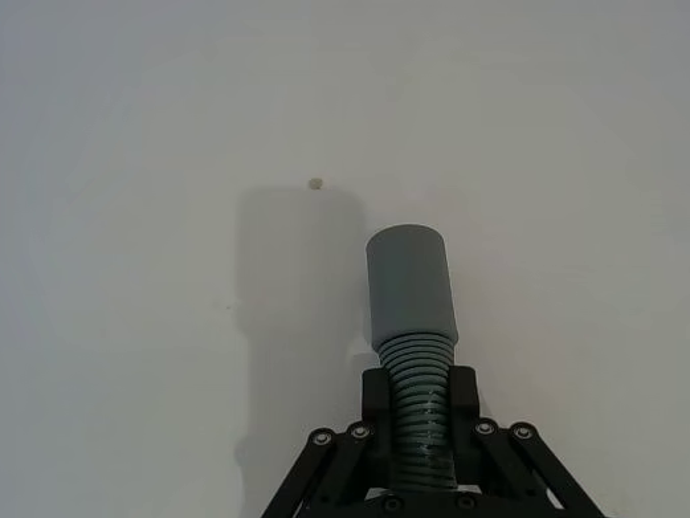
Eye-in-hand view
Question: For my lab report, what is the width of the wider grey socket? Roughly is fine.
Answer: about 0.03 meters

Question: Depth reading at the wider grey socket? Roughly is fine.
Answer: about 0.17 meters

